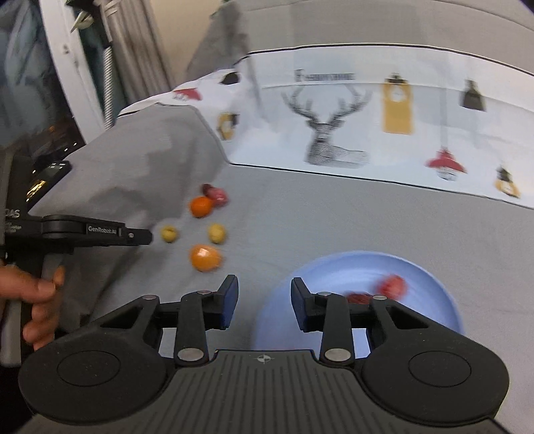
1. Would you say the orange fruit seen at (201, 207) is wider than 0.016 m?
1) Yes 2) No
1
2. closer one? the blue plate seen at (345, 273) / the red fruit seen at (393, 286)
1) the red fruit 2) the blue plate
1
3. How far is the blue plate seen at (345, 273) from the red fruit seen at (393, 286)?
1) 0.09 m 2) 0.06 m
2
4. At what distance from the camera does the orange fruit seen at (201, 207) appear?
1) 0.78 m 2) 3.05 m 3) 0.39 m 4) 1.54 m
3
